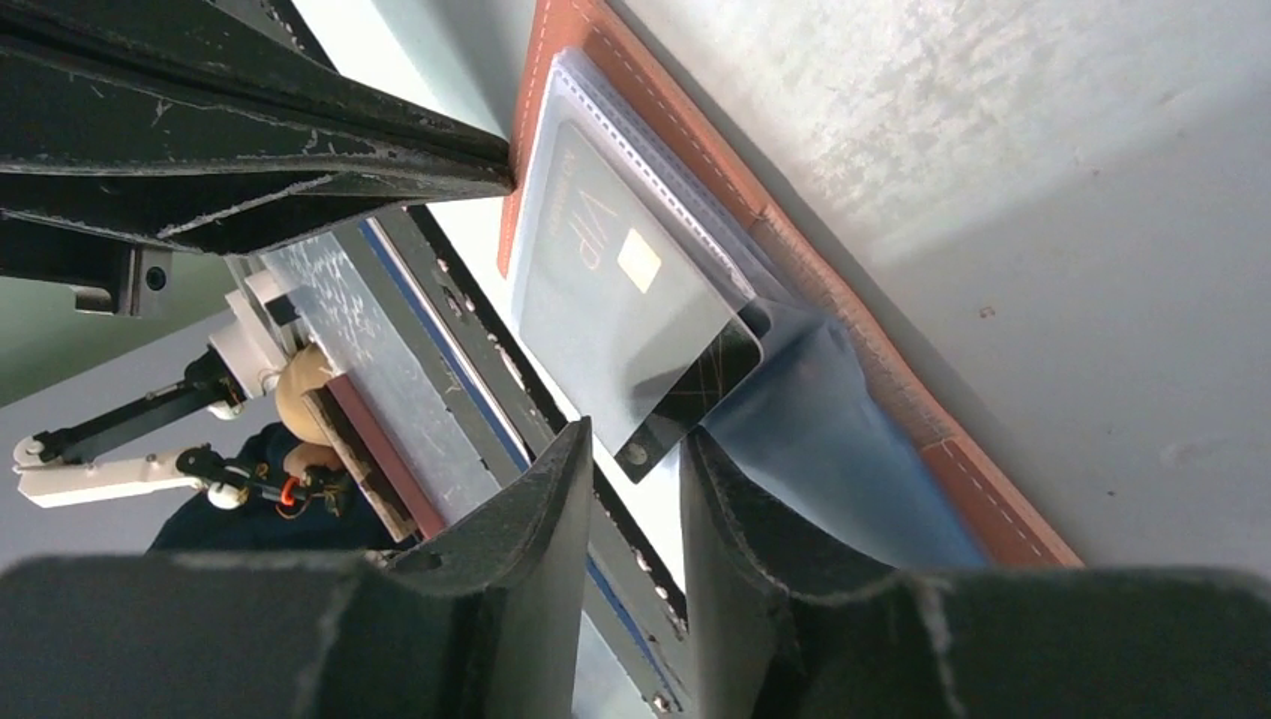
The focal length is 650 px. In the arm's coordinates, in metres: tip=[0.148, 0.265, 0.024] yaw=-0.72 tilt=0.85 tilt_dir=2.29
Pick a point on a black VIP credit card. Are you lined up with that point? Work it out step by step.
Black VIP credit card: pixel (642, 343)
Where the gripper would land, going straight down: (635, 431)
Error right in the image ~ 0.000 m
Error up in the image ~ 0.028 m
Image right, in the arm's axes = (cos(yaw), sin(yaw)) = (cos(-0.72), sin(-0.72)) = (0.752, -0.659)
Image up, in the arm's axes = (-sin(yaw), cos(yaw)) = (0.659, 0.752)
Move = error right * image right + error up * image up = 0.000 * (0.752, -0.659) + 0.028 * (0.659, 0.752) = (0.018, 0.021) m
Goal = tip + move = (0.148, 0.265) + (0.018, 0.021) = (0.166, 0.286) m
Length of the move = sqrt(0.018**2 + 0.021**2) = 0.028 m
Lined up (within 0.02 m)? 0.028 >= 0.02, so no
